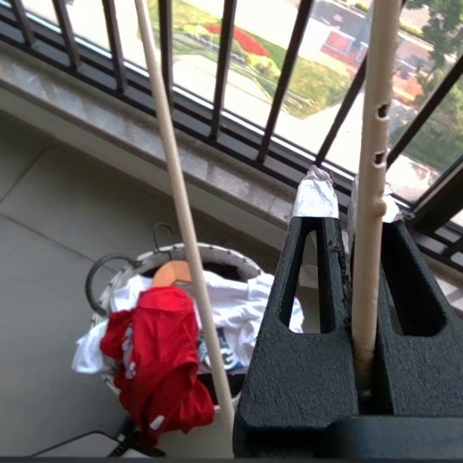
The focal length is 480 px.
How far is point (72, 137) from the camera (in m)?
1.277
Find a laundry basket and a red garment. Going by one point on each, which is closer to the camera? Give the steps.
Laundry basket: pixel (216, 254), depth ≈ 104.5 cm
Red garment: pixel (151, 335), depth ≈ 86.1 cm
Comparison: 86.1 < 104.5
Closer to the camera: red garment
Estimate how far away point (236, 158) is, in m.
1.149
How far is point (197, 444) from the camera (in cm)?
114.4
